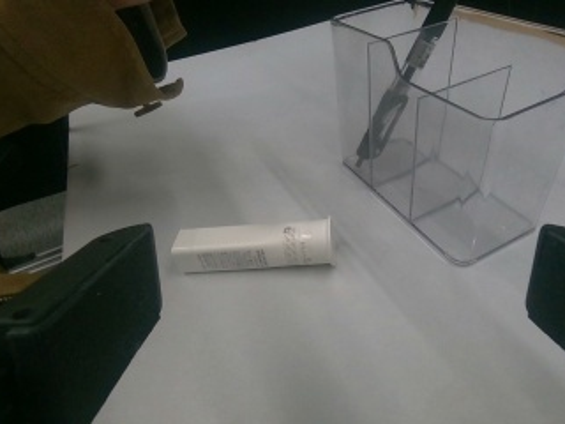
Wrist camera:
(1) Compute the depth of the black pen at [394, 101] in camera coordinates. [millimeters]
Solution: ~194 millimeters
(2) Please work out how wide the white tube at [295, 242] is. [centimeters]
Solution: ~2.3 centimeters
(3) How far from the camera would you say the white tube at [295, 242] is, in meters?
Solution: ~0.200 meters
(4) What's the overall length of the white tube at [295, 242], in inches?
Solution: ~3.4 inches
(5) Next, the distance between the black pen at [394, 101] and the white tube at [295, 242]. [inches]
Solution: ~3.5 inches
